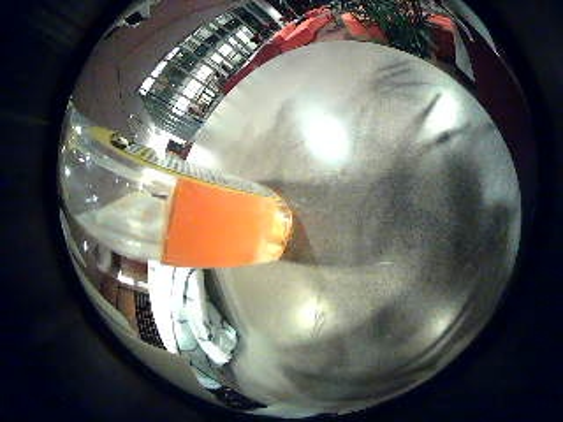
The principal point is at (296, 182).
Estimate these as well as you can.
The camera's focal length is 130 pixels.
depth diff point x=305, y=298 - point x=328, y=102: -3 cm
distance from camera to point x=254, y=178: 11 cm
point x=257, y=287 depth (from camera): 7 cm
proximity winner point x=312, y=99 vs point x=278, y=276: Point x=278, y=276
